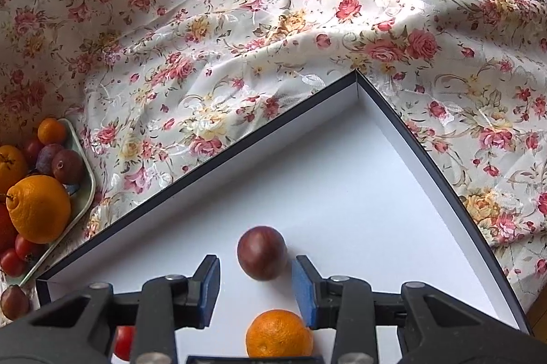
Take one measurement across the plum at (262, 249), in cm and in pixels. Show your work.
Real span ≈ 3.2 cm
Opposite edges: (262, 226), (262, 281)
Apparent span = 281 − 226 = 55 px
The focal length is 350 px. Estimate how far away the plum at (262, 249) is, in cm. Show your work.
Depth = focal length × real span ÷ apparent span = 350 × 3.2 ÷ 55 = 20.4 cm
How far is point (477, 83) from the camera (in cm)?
22.0
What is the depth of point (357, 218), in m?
0.231
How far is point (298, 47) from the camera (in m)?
0.266
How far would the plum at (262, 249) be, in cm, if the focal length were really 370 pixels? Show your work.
Depth = focal length × real span ÷ apparent span = 370 × 3.2 ÷ 55 = 21.5 cm
